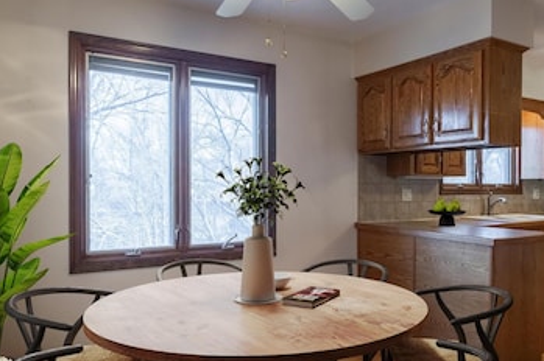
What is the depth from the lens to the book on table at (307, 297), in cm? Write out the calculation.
Edge pixels: (283, 297), (337, 297)
Real size across the view ≈ 22.3 cm
Size in the image = 337 - 283 = 54 px
Focal length ≈ 480 px
Distance = focal length · real size / size in the image = 480 · 22.3 / 54 = 198.2 cm
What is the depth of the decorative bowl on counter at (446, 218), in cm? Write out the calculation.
Edge pixels: (428, 212), (464, 212)
Real size across the view ≈ 28.9 cm
Size in the image = 464 - 428 = 36 px
Distance = focal length · real size / size in the image = 480 · 28.9 / 36 = 385.3 cm
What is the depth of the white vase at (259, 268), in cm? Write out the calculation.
Edge pixels: (257, 222), (257, 304)
Real size across the view ≈ 32.7 cm
Size in the image = 304 - 222 = 82 px
Distance = focal length · real size / size in the image = 480 · 32.7 / 82 = 191.4 cm
